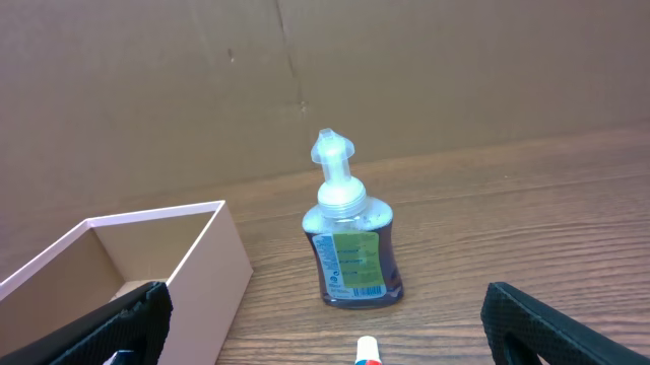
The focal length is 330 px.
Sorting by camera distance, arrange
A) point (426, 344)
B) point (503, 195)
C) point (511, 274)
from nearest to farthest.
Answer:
point (426, 344) < point (511, 274) < point (503, 195)

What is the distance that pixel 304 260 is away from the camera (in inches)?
16.03

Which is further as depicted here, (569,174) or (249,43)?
(249,43)

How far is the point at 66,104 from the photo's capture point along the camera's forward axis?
62.7cm

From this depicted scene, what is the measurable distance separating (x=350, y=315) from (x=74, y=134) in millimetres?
665

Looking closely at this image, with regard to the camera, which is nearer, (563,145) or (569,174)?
(569,174)

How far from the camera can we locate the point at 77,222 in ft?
2.134

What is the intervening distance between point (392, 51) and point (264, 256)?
373 mm

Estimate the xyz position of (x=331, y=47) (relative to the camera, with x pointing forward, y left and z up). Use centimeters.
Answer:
(53.3, -1.6, 21.8)

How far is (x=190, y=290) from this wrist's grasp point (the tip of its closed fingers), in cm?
21.8

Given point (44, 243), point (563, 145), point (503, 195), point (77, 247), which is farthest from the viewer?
point (44, 243)

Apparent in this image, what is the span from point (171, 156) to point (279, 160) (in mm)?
223

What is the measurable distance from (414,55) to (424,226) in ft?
0.927

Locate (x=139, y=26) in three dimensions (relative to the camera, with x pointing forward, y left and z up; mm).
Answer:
(546, 305, 259)

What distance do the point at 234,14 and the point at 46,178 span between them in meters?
0.571

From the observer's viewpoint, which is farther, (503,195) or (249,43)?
(249,43)

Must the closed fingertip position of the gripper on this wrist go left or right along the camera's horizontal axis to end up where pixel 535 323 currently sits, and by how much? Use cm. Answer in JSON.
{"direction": "right", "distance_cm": 4.7}

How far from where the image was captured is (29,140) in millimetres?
674

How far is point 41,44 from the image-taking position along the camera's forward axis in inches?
22.66

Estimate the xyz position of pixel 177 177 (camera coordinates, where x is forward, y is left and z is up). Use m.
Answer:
(0.683, 0.301, 0.007)

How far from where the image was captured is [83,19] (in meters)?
0.549

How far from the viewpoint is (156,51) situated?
56.3cm

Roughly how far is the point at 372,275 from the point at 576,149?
0.428 m

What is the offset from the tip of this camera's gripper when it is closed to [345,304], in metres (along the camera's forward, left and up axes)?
(0.225, -0.023, -0.086)

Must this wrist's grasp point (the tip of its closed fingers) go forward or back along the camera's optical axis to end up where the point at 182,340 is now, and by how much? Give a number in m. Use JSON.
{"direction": "forward", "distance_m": 0.160}

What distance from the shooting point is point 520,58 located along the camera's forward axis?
511 millimetres

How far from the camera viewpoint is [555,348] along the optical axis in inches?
2.62
